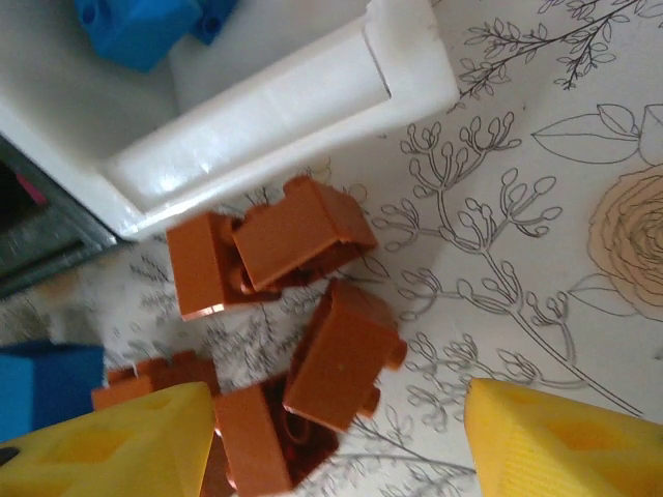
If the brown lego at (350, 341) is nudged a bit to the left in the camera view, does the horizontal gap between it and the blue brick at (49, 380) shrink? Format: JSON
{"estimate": "yes"}

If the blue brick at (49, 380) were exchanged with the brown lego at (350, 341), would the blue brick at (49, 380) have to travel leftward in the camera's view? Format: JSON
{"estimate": "no"}

